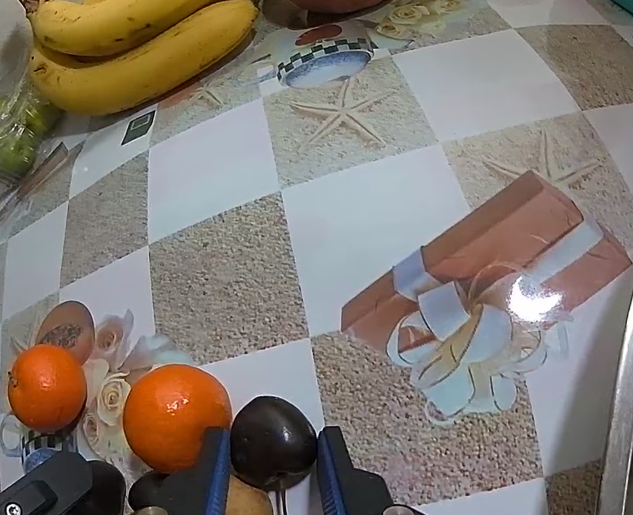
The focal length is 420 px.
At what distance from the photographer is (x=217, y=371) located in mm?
146

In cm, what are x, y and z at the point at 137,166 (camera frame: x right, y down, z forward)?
(-9.4, -5.2, 20.7)

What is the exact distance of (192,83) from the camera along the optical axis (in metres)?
0.233

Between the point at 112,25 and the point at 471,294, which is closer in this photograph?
the point at 471,294

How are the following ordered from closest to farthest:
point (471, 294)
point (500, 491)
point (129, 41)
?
point (500, 491)
point (471, 294)
point (129, 41)

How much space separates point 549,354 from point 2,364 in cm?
27.8

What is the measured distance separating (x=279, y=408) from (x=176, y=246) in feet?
0.304

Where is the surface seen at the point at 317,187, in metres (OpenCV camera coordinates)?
(0.001, -0.028, 0.163)

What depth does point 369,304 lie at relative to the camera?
138 mm

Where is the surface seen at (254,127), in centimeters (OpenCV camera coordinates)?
(-2.8, -6.2, 18.9)

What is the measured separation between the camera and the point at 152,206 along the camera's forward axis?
19.0 cm

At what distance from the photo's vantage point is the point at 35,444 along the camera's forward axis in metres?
0.162

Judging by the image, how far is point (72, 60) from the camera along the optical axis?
0.228 m

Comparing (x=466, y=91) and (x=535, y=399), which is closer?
(x=535, y=399)

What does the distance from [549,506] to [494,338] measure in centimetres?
5.6

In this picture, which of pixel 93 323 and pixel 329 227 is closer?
pixel 329 227

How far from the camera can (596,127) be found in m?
0.137

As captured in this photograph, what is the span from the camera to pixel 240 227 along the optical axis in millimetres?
167

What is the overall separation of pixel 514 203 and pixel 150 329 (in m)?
0.152

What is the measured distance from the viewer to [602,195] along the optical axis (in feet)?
0.415

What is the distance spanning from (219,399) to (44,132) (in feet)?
0.935

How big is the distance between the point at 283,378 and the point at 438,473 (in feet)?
0.200

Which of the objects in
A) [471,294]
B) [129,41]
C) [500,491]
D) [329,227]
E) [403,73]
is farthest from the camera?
[129,41]
